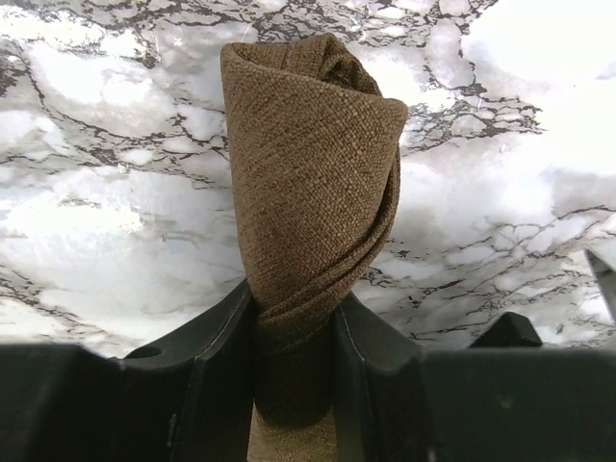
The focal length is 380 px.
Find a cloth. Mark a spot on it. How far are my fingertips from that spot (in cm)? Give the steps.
Where the fingertips would meet: pixel (294, 283), depth ≈ 14.9 cm
Cloth: pixel (308, 164), depth ≈ 9.7 cm
Ahead = object depth − fingertip depth = 9.7 − 14.9 = -5.2 cm
Right of the fingertips ≈ 0.6 cm
Down from the fingertips ≈ -3.7 cm
Total distance = √(ahead² + right² + down²) = √((-5.2)² + 0.6² + (-3.7)²) = 6.4 cm
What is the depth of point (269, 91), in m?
0.093
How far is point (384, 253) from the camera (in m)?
0.162
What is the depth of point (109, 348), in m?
0.148
